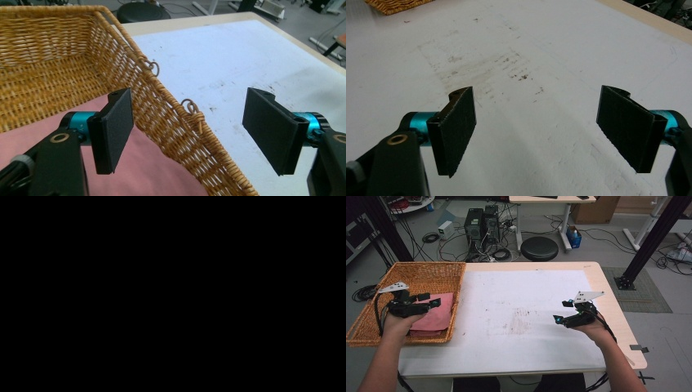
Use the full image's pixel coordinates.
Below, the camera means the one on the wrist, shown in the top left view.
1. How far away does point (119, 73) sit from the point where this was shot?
26 cm.
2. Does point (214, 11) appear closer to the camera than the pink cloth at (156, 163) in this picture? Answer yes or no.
No.
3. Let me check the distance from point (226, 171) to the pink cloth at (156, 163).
9 cm.
